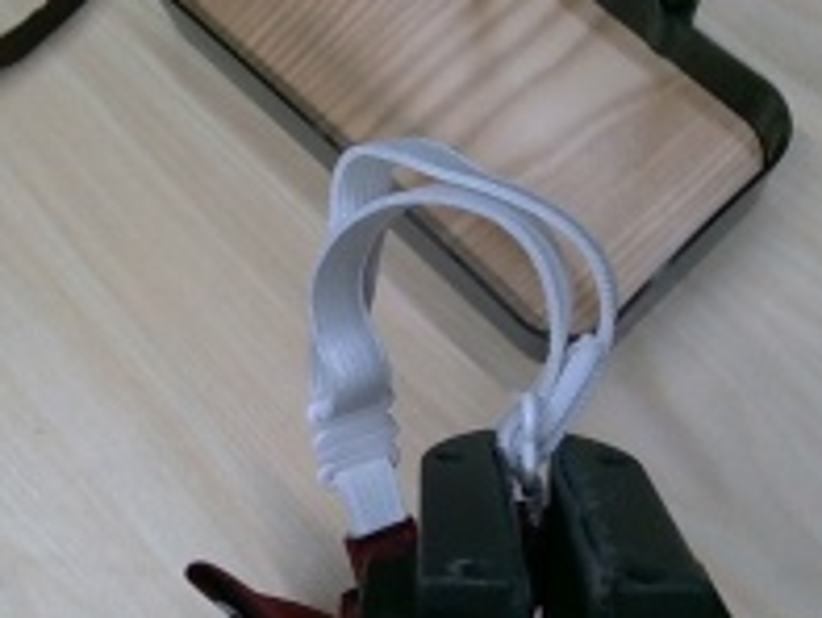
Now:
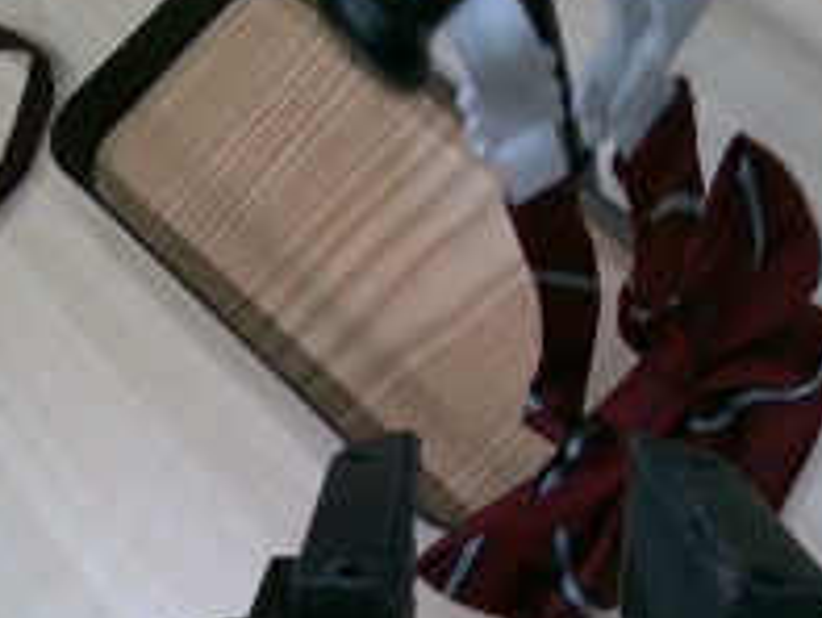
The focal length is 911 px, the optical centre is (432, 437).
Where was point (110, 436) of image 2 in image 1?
[181, 258]
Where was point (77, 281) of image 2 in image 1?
[145, 106]
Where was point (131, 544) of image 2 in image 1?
[203, 364]
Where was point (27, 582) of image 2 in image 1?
[91, 399]
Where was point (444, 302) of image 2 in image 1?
[533, 139]
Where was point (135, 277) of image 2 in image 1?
[208, 104]
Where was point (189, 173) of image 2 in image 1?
[272, 1]
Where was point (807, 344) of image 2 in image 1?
moved
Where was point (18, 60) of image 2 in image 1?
out of view
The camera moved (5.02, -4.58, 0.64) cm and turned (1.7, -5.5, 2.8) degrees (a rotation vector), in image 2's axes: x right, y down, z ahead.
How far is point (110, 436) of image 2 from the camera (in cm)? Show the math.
Same point in image 1: (181, 258)
Lens distortion: small
Without the rotation = (181, 258) rotated by (-1.7, 5.5, -2.8) degrees = (266, 300)
Disparity in x = 266 - 110 = 156 px
Pixels from centre = 266 - 432 = -166 px
Depth = (focal length × move right - pixels from centre × move ahead) / disparity = (911 × 5.02 - (-166) × 0.64) / 156 = (4573.22 - (-106.24)) / 156 = 4679.46 / 156 = 30.0 cm
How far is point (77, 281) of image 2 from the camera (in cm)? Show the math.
Same point in image 1: (145, 106)
Lens distortion: small
Without the rotation = (145, 106) rotated by (-1.7, 5.5, -2.8) degrees = (226, 156)
Disparity in x = 226 - 77 = 149 px
Pixels from centre = 226 - 432 = -206 px
Depth = (focal length × move right - pixels from centre × move ahead) / disparity = (911 × 5.02 - (-206) × 0.64) / 149 = (4573.22 - (-131.84)) / 149 = 4705.06 / 149 = 31.6 cm
